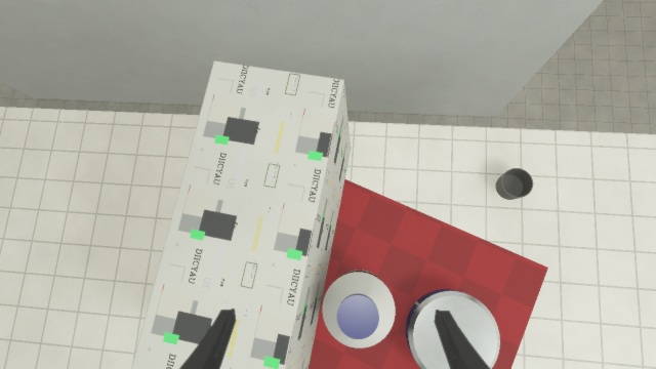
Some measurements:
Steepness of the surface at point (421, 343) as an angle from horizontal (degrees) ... 0°
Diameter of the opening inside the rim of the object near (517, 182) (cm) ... 2.9 centimetres
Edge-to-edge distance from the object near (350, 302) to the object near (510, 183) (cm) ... 15.7 centimetres
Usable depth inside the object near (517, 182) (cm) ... 2.1 centimetres
